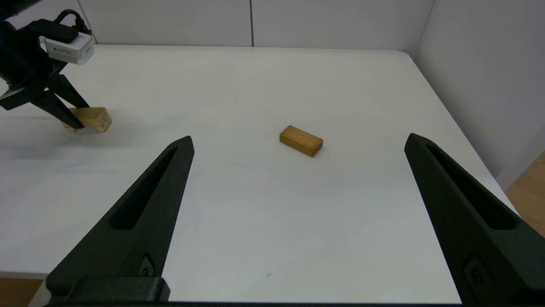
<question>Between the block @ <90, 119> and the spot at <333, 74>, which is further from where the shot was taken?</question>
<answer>The spot at <333, 74></answer>
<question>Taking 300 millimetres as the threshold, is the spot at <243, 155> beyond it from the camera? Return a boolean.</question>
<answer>True</answer>
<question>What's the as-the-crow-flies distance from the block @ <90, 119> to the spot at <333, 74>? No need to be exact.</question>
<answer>450 millimetres</answer>
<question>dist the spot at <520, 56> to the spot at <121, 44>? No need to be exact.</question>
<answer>795 millimetres</answer>
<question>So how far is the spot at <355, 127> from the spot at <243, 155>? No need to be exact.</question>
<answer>189 millimetres</answer>
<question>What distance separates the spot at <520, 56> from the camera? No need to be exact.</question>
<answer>370 millimetres</answer>
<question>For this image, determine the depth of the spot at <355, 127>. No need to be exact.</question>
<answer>448 millimetres</answer>
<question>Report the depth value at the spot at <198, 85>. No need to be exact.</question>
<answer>544 millimetres</answer>
